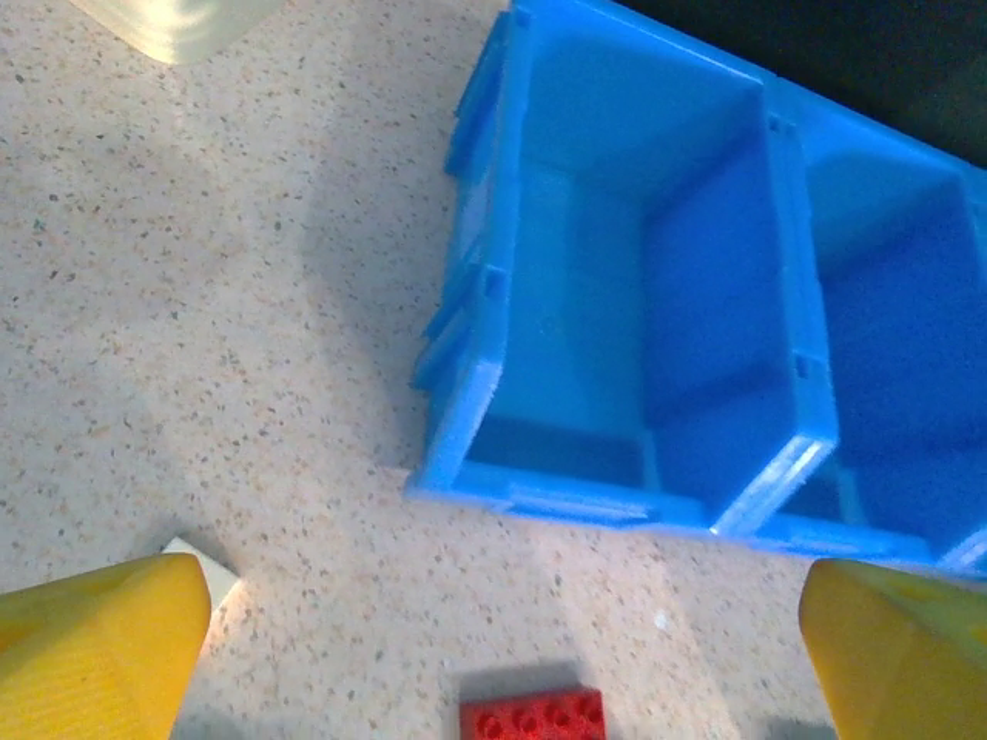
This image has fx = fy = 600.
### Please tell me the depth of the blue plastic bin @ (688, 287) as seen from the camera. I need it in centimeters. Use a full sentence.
The camera's distance to the blue plastic bin @ (688, 287) comes out to 34.2 centimetres.

